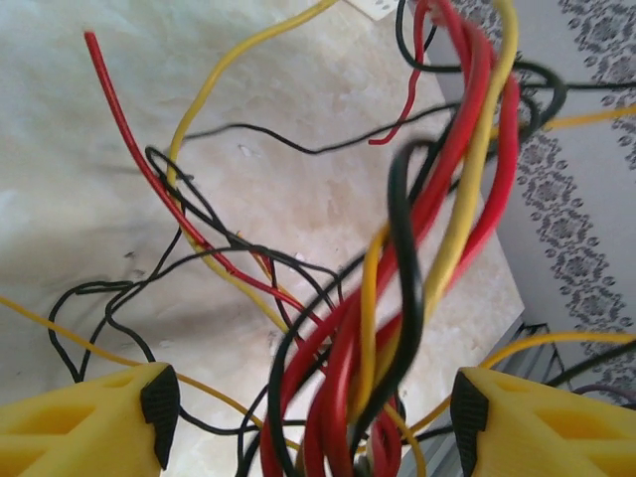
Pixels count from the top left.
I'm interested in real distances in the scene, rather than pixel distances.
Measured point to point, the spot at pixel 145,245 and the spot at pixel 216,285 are 4 centimeters apart.
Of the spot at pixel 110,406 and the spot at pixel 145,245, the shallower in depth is the spot at pixel 110,406.
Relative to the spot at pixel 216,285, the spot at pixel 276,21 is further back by 12 centimeters.
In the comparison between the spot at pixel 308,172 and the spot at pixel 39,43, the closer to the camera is the spot at pixel 39,43.
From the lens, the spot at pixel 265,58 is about 28 centimeters away.
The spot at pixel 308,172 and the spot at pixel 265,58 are 9 centimeters apart.
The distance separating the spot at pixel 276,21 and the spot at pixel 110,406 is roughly 32 centimeters.
